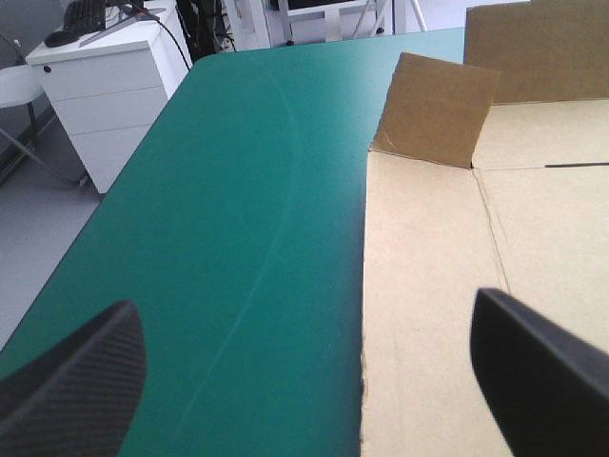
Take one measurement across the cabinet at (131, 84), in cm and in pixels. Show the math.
Physical span ≈ 52.7 cm
Edges: (60, 124), (188, 54)
Span in the image = √((188 − 60)² + (124 − 54)²) = 146 px
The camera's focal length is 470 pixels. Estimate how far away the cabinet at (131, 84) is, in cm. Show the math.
Depth = focal length × physical span ÷ span in the image = 470 × 52.7 ÷ 146 = 169.7 cm
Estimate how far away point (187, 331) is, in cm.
34.2
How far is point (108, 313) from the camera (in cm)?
10.7
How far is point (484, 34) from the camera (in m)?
0.47
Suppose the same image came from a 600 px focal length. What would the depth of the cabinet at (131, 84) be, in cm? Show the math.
Depth = focal length × physical span ÷ span in the image = 600 × 52.7 ÷ 146 = 216.6 cm
